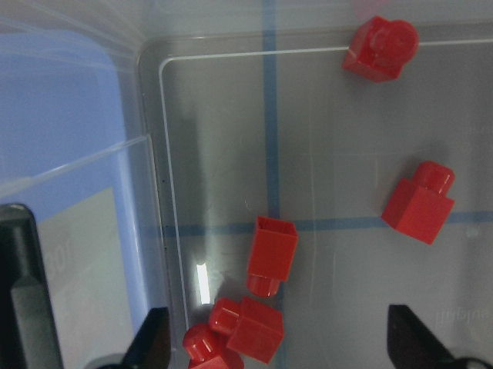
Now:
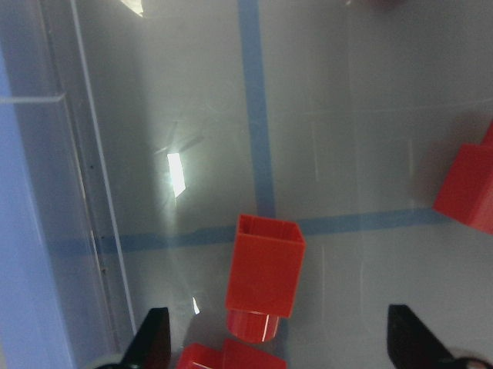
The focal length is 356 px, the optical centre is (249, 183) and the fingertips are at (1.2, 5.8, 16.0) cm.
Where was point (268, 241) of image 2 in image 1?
[275, 233]
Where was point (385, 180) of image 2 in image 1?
[352, 198]
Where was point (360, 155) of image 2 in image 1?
[337, 181]
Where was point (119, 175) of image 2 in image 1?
[181, 187]
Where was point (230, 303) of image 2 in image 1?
[250, 270]
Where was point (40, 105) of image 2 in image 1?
[137, 144]
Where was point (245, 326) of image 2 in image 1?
[257, 285]
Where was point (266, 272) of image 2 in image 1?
[272, 252]
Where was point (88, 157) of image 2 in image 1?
[161, 174]
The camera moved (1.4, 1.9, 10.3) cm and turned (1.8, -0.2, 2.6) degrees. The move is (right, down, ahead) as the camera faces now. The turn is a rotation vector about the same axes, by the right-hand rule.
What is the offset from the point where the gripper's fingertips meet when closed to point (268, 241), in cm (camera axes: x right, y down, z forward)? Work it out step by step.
Match in image 1: (275, 233)
Lens distortion: small
Corrected for the turn = (275, 233) rotated by (-1.8, 0.2, -2.6) degrees = (279, 243)
Disparity in x = 279 − 268 = 11 px
Pixels from centre = 279 − 249 = 30 px
Depth = (focal length × move right − pixels from centre × move ahead) / disparity = (356 × 1.4 − 30 × 10.3) / 11 = (498.4 − 309) / 11 = 189.4 / 11 = 17.2 cm
Right of the camera = (x − centre x) × depth / focal length = (268 − 249) × 17.2 / 356 = 0.9 cm
Down from the camera = (y − centre y) × depth / focal length = (241 − 183) × 17.2 / 356 = 2.8 cm
Offset = (right, down, depth) − fingertips = (0.9, 2.8, 17.2) − (1.2, 5.8, 16.0) = (-0.3, -3.0, 1.2) cm
Would closing now pinch that exact spot? no
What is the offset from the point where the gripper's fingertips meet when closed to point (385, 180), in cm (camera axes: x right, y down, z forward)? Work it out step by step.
Match in image 1: (352, 198)
Lens distortion: small
Corrected for the turn = (352, 198) rotated by (-1.8, 0.2, -2.6) degrees = (354, 205)
Disparity in x = 354 − 385 = -31 px
Pixels from centre = 354 − 249 = 105 px
Depth = (focal length × move right − pixels from centre × move ahead) / disparity = (356 × 1.4 − 105 × 10.3) / (-31) = (498.4 − 1081.5) / (-31) = -583.1 / (-31) = 18.8 cm
Right of the camera = (x − centre x) × depth / focal length = (385 − 249) × 18.8 / 356 = 7.2 cm
Down from the camera = (y − centre y) × depth / focal length = (180 − 183) × 18.8 / 356 = -0.2 cm
Offset = (right, down, depth) − fingertips = (7.2, -0.2, 18.8) − (1.2, 5.8, 16.0) = (6.0, -6.0, 2.8) cm
Would closing now pinch that exact spot? no
